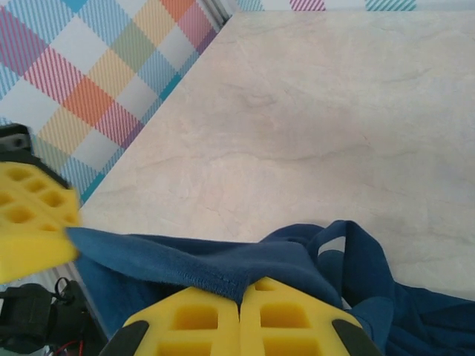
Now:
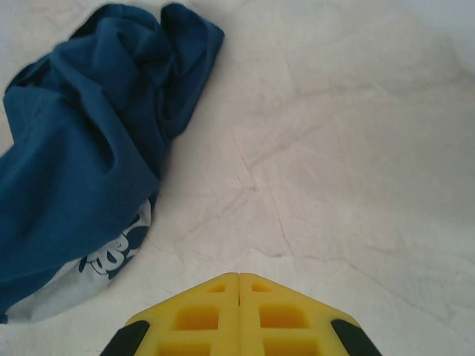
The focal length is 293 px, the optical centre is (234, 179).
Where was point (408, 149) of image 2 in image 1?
out of view
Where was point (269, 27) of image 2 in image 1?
[419, 177]
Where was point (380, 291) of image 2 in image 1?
out of view
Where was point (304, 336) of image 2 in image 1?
on the gripper
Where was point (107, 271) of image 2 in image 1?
hidden
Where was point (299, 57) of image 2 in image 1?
[437, 207]
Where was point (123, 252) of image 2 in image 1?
hidden
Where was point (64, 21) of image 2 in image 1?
[255, 103]
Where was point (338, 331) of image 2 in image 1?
on the gripper
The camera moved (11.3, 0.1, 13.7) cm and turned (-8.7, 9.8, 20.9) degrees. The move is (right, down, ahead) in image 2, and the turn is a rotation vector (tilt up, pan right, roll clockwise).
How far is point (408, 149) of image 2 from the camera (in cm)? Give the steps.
In image 1: out of view, so can't triangulate
Estimated depth ≈ 18.5 cm
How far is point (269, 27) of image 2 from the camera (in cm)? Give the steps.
In image 1: (419, 177)
Lens distortion: small
Corrected for the turn = (419, 177) rotated by (8.7, -9.8, -20.9) degrees = (341, 81)
Disparity in x = 341 - 269 = 72 px
Pixels from centre = 341 - 234 = 107 px
Depth = (focal length * move right - pixels from centre * move ahead) / disparity = (293 * 11.3 - 107 * 13.7) / 72 = (3310.9 - 1465.9) / 72 = 1845 / 72 = 25.6 cm
